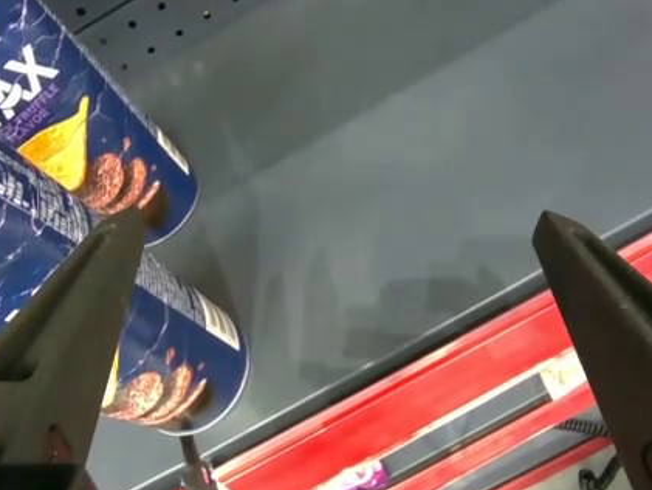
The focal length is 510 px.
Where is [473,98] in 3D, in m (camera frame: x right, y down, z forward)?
(0.083, -0.084, 0.300)

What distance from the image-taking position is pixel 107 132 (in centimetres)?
25.2

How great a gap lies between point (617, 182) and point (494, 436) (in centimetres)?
43.9

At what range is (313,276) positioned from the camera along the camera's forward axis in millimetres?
272

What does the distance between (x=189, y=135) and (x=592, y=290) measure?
299 mm

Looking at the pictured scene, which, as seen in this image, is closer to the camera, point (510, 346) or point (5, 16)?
point (5, 16)

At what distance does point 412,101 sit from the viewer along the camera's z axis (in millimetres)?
312

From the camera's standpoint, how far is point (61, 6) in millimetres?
340

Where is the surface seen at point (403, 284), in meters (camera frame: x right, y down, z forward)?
(0.037, 0.020, 0.257)

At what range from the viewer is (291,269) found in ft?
0.914

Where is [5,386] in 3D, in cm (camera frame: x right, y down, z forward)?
(-4.9, 2.1, 7.5)

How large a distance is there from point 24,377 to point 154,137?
8.95 inches

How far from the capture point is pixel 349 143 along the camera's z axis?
0.310 metres

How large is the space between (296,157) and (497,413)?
0.445 metres

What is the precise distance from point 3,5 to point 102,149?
0.076m

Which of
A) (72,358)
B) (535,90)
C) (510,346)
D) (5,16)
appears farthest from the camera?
(535,90)

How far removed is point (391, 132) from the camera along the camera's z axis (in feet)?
1.001

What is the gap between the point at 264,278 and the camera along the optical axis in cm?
28.0

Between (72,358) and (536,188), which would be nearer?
(72,358)

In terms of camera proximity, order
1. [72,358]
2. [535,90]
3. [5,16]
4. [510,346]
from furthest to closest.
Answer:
[535,90] > [510,346] > [5,16] > [72,358]

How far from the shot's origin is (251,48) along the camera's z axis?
0.378m

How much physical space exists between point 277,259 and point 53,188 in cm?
14.3

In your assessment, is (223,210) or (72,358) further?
(223,210)
